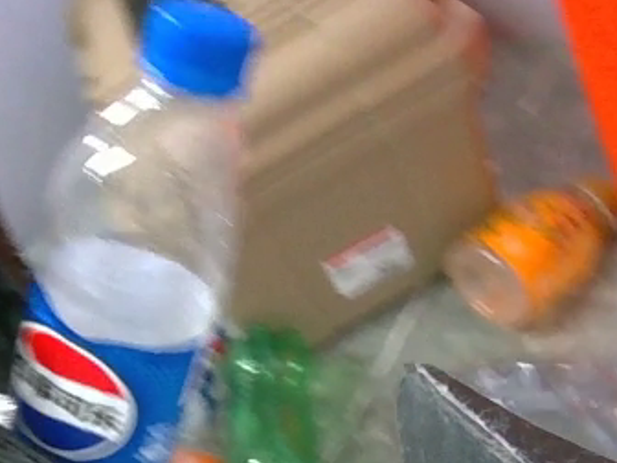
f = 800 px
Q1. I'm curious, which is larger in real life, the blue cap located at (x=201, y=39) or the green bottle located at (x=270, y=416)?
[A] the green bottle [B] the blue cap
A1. A

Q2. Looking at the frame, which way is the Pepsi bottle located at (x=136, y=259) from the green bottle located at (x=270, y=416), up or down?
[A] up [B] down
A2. A

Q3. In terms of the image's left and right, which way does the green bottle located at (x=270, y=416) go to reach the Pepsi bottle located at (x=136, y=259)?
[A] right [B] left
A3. B

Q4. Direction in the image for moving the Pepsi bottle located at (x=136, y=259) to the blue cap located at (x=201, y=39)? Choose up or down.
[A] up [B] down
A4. A

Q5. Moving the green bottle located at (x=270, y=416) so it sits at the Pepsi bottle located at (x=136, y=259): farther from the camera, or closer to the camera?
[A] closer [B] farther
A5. A

